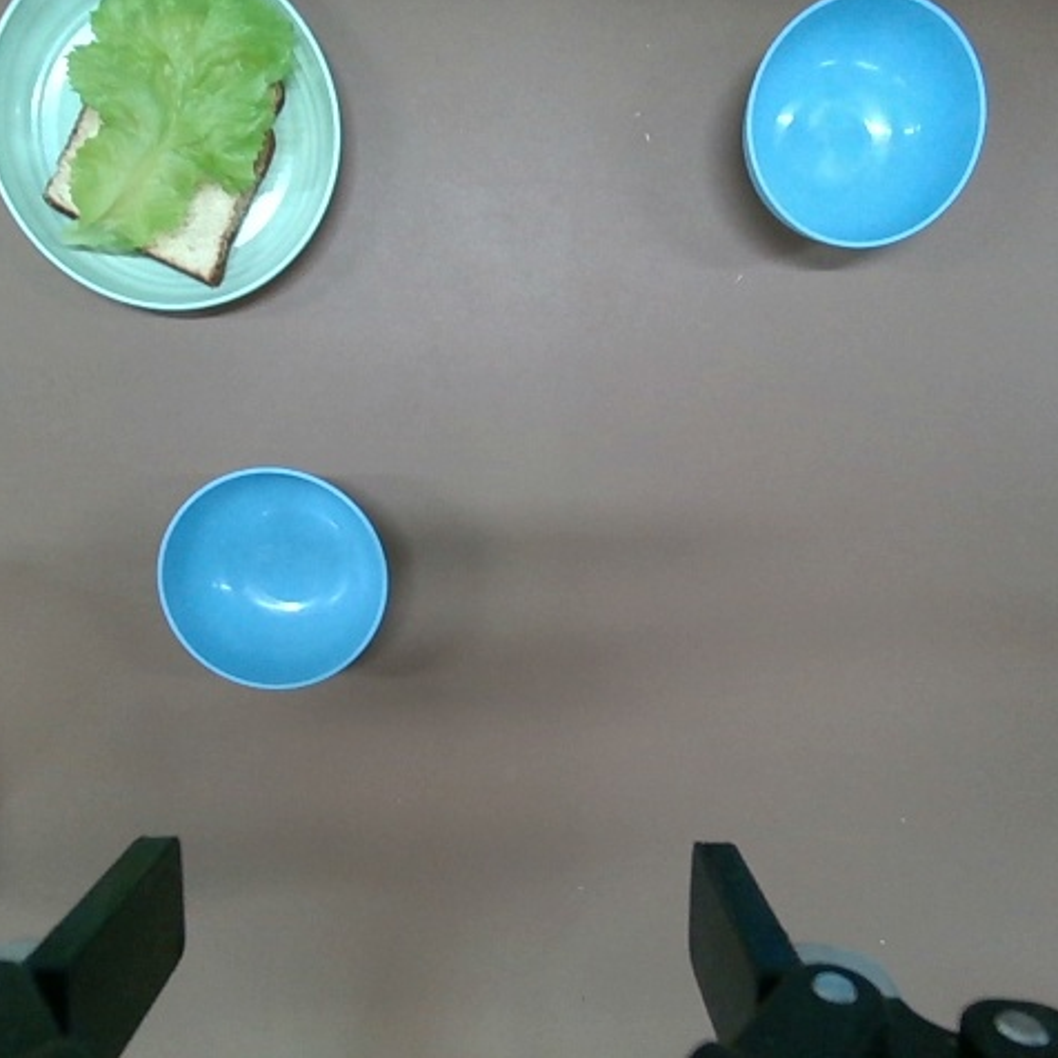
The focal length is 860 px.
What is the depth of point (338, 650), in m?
0.526
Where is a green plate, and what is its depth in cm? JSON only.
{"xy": [27, 96], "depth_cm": 48.5}
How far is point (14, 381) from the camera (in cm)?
52.8
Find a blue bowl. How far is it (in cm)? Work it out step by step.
Pixel: (867, 107)
Edge pixels: (745, 120), (985, 120)
Size in the image = 985 - 745 = 240 px
Physical size ≈ 13.0 cm
Depth = focal length * physical size / size in the image = 860 * 13.0 / 240 = 46.6 cm
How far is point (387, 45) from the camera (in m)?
0.498
